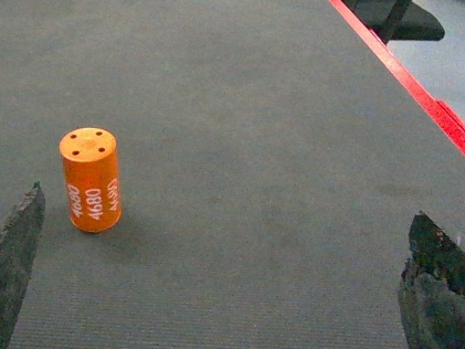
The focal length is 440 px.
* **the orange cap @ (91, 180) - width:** 4.2cm
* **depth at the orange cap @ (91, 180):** 35.0cm
